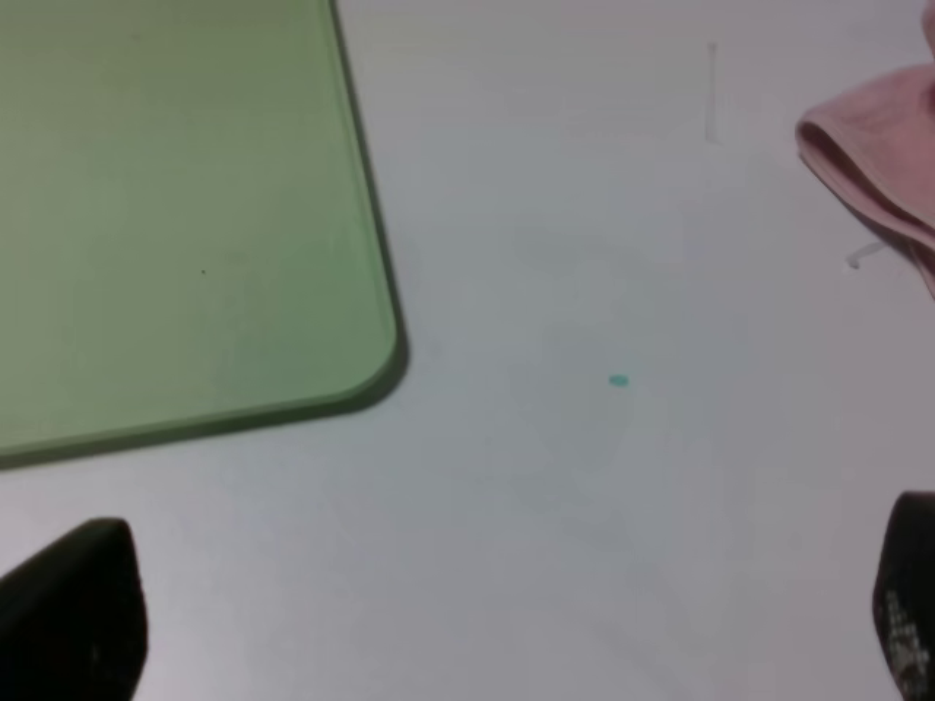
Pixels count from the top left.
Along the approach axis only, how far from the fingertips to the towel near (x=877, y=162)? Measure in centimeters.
About 34.6 centimeters along the axis.
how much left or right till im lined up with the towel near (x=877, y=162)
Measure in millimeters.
Probably 199 millimeters to the right.
